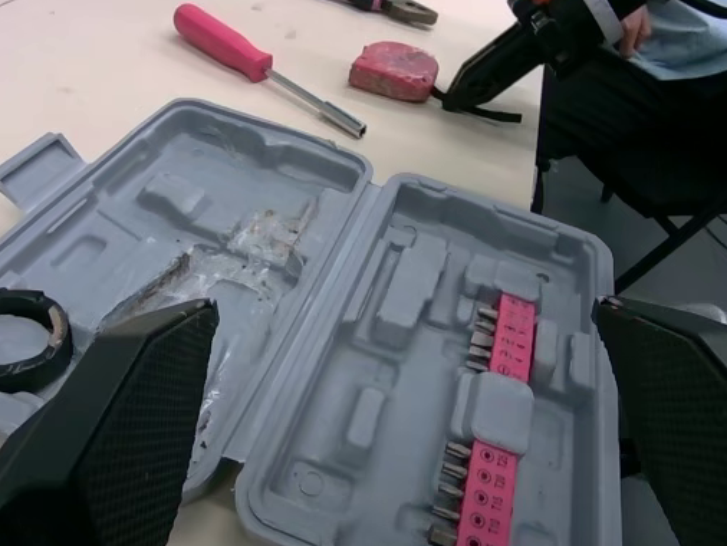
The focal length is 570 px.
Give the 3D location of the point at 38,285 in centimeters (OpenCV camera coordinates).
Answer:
(-13.0, 0.5, 22.2)

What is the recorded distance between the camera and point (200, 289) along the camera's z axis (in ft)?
0.782

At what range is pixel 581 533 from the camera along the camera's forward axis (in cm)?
18.5

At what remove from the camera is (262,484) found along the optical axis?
6.93 inches

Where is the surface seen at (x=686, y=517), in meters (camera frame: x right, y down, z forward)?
(0.043, 0.033, 0.075)

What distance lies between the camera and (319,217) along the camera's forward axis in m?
0.272

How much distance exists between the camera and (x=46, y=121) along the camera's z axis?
0.318 m

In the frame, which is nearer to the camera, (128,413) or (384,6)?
(128,413)

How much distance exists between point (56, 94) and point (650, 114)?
0.975 m

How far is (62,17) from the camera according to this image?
405 mm

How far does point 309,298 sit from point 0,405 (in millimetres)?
115

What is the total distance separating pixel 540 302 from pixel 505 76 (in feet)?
0.647

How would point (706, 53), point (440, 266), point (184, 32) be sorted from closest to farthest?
point (440, 266), point (184, 32), point (706, 53)

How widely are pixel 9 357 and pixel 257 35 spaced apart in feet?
1.080

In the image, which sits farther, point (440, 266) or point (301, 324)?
point (440, 266)

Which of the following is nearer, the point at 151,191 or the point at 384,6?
the point at 151,191

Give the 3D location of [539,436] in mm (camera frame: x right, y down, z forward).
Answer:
(66, 61, 212)

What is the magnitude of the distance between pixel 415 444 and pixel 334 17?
41.0 cm

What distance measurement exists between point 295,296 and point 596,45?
25.8cm

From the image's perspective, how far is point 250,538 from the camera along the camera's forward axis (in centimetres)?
16.5

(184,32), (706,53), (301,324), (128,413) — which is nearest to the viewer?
(128,413)

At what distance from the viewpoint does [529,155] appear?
386mm

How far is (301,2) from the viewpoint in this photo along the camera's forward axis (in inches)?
19.79
